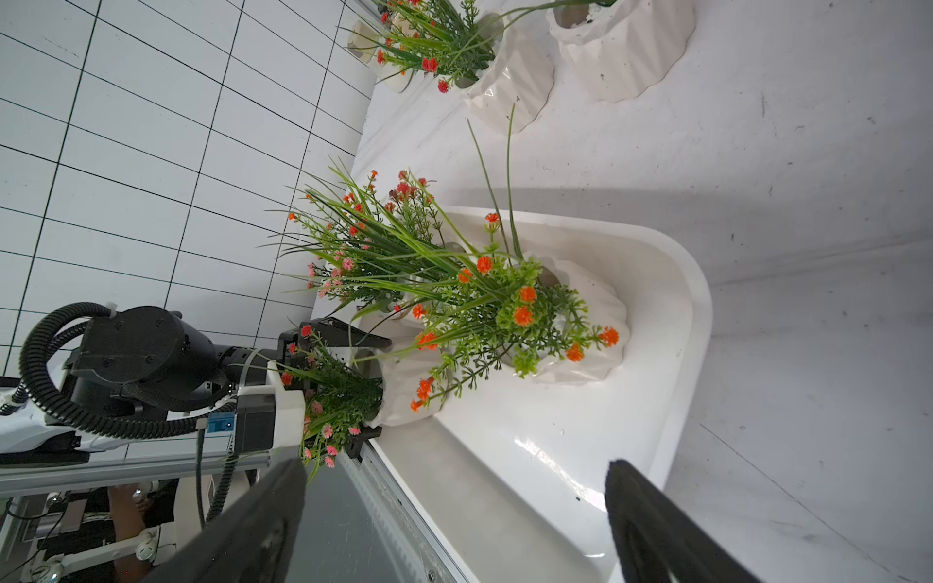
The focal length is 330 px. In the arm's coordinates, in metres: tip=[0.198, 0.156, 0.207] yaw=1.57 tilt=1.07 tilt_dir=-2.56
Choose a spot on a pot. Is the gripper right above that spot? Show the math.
Pot: pixel (623, 47)
Going straight down, the gripper lands at: (654, 448)
Error right in the picture ≈ 0.045 m, after correcting for the viewing angle (in raw pixels, the point is left of the landing spot)
Error up in the picture ≈ 0.263 m
Picture right, in the arm's axes = (cos(yaw), sin(yaw)) = (cos(1.57), sin(1.57)) = (0.001, 1.000)
Picture up, in the arm's axes = (-sin(yaw), cos(yaw)) = (-1.000, 0.001)
Move = error right · picture right + error up · picture up = 0.045 · (0.001, 1.000) + 0.263 · (-1.000, 0.001) = (-0.263, 0.045) m
Target = tip + move = (0.198, 0.156) + (-0.263, 0.045) = (-0.065, 0.201) m
Length of the move = √((-0.263)² + 0.045²) = 0.267 m
Lined up (within 0.02 m)? 0.267 ≥ 0.02, so no
